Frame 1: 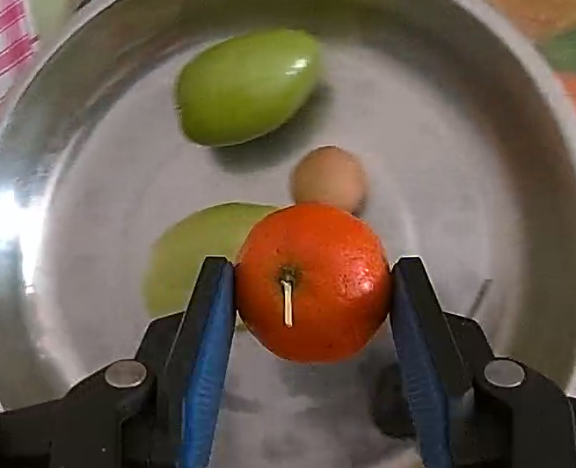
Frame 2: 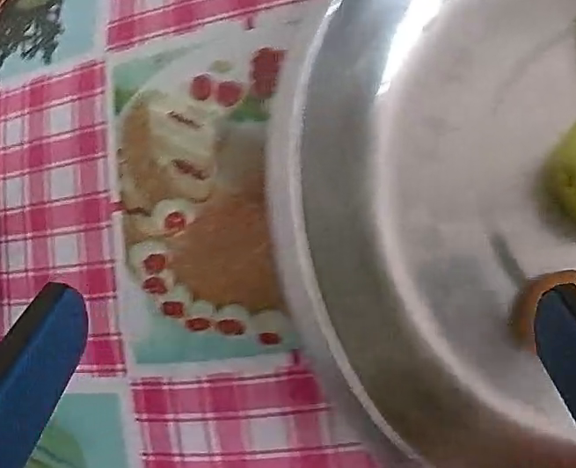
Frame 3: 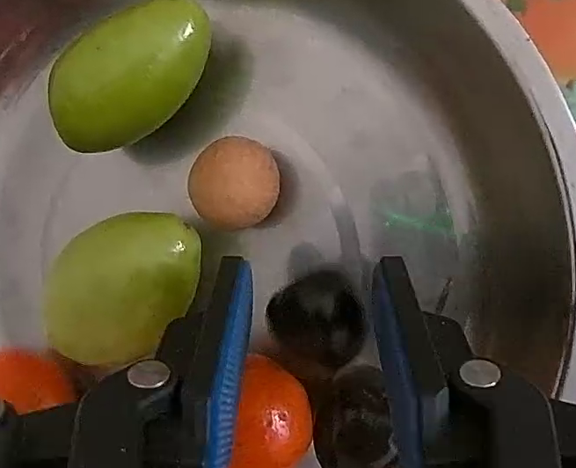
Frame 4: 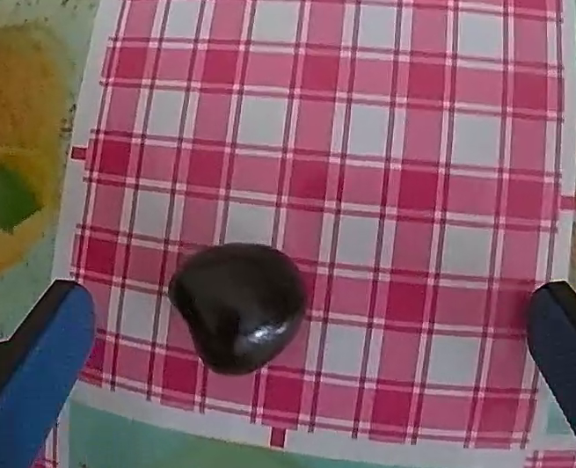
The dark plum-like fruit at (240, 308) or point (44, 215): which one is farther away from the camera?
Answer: point (44, 215)
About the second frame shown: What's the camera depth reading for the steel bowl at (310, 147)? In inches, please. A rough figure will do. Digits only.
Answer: 6
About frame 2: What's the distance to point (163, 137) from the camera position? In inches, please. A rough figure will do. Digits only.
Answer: 7
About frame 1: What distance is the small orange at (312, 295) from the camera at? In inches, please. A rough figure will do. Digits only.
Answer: 4
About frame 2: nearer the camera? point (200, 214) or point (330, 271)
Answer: point (330, 271)
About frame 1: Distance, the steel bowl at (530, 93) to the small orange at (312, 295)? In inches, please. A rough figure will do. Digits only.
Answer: 4
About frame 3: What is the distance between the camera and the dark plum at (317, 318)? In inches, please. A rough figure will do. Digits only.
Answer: 5
